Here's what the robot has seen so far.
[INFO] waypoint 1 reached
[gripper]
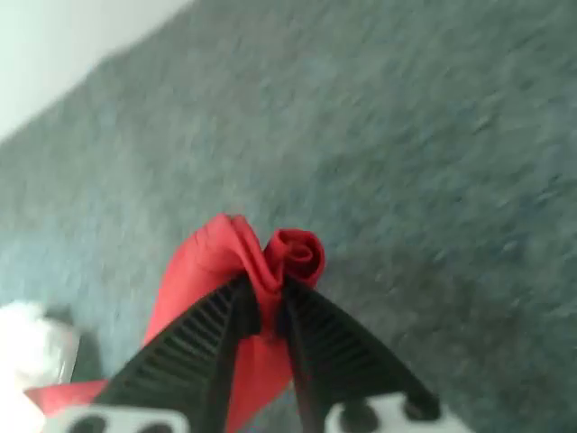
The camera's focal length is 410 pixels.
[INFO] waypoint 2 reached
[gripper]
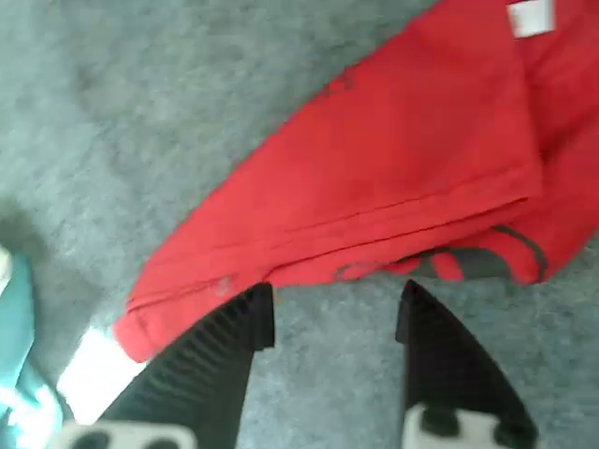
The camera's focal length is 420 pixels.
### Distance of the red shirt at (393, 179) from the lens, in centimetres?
21.4 cm.

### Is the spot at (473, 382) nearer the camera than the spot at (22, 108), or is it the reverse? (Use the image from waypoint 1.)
The spot at (473, 382).

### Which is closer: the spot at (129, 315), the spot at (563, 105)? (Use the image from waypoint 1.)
The spot at (563, 105).

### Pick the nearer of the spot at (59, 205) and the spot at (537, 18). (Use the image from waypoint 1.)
The spot at (537, 18).

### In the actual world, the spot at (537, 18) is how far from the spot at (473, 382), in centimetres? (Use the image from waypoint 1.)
25.4 cm.

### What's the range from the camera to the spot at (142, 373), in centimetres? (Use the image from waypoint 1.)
8.8 cm.

